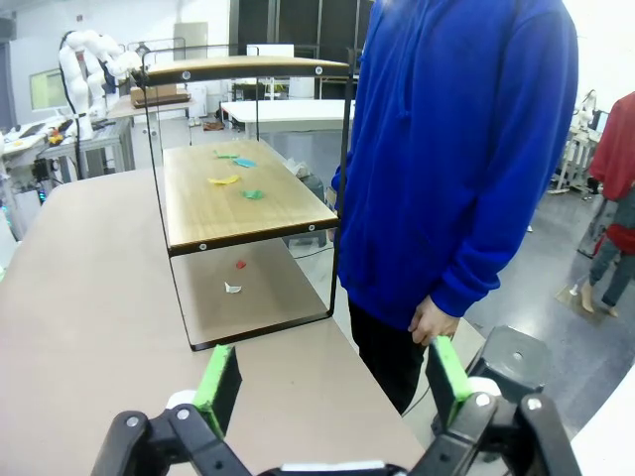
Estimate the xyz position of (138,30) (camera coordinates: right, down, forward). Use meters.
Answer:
(-2.825, -3.416, 4.394)

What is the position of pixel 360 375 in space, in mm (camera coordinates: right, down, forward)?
(54, 161, 428)

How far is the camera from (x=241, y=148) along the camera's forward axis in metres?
0.673

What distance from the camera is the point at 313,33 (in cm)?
575.8

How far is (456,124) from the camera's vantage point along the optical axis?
0.432 meters

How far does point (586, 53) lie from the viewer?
3.768m

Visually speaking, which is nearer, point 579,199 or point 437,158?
point 437,158

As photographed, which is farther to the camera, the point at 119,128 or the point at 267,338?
the point at 119,128

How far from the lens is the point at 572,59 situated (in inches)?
13.78

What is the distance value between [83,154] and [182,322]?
2241 millimetres

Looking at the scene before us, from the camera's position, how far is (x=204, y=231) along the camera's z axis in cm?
39.1

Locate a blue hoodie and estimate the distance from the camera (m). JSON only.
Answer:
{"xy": [456, 149], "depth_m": 0.447}

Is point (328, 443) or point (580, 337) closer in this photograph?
point (328, 443)

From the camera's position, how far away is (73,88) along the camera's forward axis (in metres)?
1.654

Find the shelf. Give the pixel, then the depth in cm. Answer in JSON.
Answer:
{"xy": [239, 193], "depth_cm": 48.2}

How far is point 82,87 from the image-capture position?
1701 mm

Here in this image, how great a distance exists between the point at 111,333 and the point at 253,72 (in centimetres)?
40.5

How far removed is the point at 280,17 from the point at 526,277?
5825 millimetres

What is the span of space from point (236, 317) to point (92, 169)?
8.159 feet
